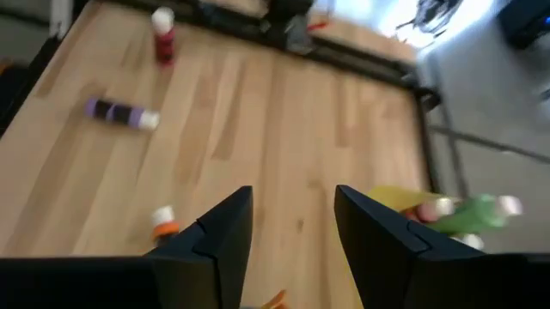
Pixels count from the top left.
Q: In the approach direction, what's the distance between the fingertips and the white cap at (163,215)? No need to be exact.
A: I'd say 22 cm.
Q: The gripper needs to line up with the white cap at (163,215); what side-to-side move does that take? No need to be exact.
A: About 16 cm to the left.
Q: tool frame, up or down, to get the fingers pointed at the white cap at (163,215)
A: You'd move down.
